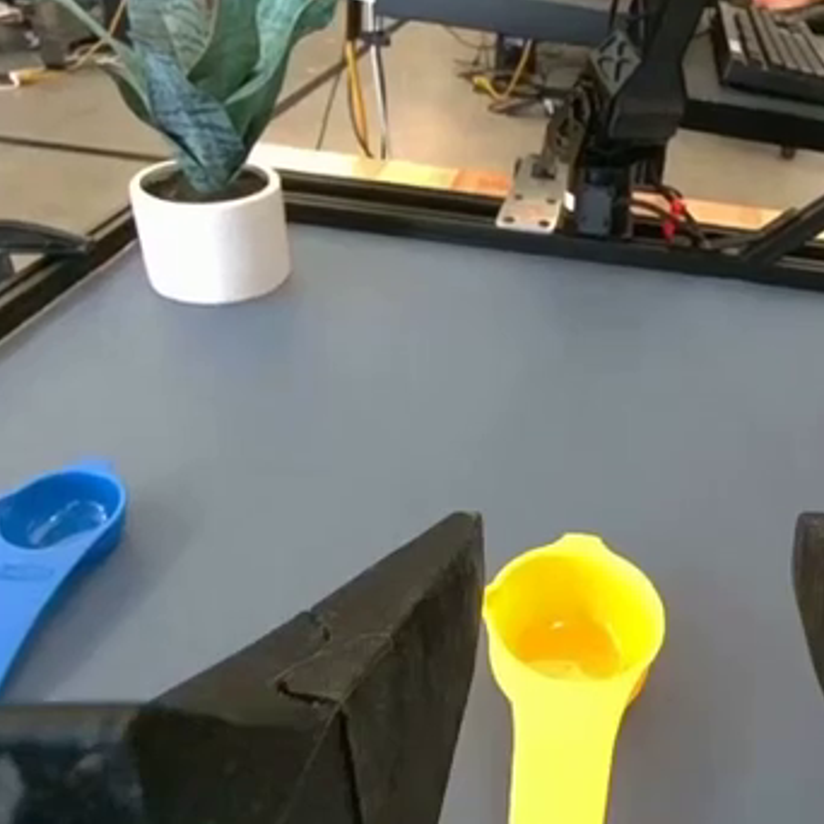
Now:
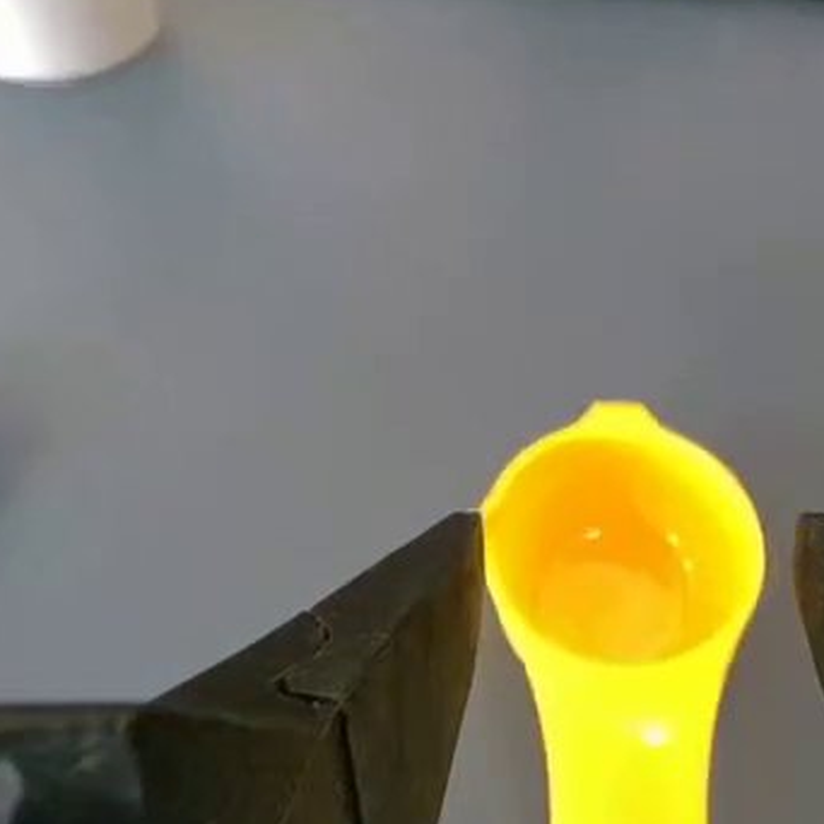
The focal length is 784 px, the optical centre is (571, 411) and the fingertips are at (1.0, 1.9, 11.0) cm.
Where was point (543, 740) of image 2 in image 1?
[513, 749]
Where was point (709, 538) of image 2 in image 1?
[632, 623]
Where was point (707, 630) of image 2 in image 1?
[625, 666]
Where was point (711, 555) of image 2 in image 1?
[632, 632]
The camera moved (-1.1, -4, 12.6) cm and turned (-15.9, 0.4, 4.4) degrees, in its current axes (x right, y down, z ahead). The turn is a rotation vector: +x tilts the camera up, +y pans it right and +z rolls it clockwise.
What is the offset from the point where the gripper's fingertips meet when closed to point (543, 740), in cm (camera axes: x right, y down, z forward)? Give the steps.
In image 1: (513, 749)
Lens distortion: small
Corrected for the turn = (513, 749) rotated by (15.9, -0.4, -4.4) degrees = (528, 517)
Shift in y = 517 − 740 = -223 px
Pixels from centre = 517 − 411 = 106 px
Depth = (focal length × move down − pixels from centre × move ahead) / shift = (784 × (-4) − 106 × 12.6) / (-223) = (-3136 − 1335.6) / (-223) = -4471.6 / (-223) = 20.1 cm
Right of the camera = (x − centre x) × depth / focal length = (543 − 571) × 20.1 / 784 = -0.7 cm
Down from the camera = (y − centre y) × depth / focal length = (740 − 411) × 20.1 / 784 = 8.4 cm
From the fingertips = (right, down, depth) − fingertips = (-0.7, 8.4, 20.1) − (1.0, 1.9, 11.0) = (-1.7, 6.5, 9.1) cm
Would the fingertips close on that exact spot? no
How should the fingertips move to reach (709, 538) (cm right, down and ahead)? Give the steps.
In image 1: (632, 623)
Lens distortion: small
Corrected for the turn = (632, 623) rotated by (15.9, -0.4, -4.4) degrees = (632, 396)
Shift in y = 396 − 538 = -142 px
Pixels from centre = 396 − 411 = -15 px
Depth = (focal length × move down − pixels from centre × move ahead) / shift = (784 × (-4) − (-15) × 12.6) / (-142) = (-3136 − (-189)) / (-142) = -2947 / (-142) = 20.8 cm
Right of the camera = (x − centre x) × depth / focal length = (709 − 571) × 20.8 / 784 = 3.7 cm
Down from the camera = (y − centre y) × depth / focal length = (538 − 411) × 20.8 / 784 = 3.4 cm
From the fingertips = (right, down, depth) − fingertips = (3.7, 3.4, 20.8) − (1.0, 1.9, 11.0) = (2.7, 1.5, 9.8) cm
Would the fingertips close on that exact spot? no
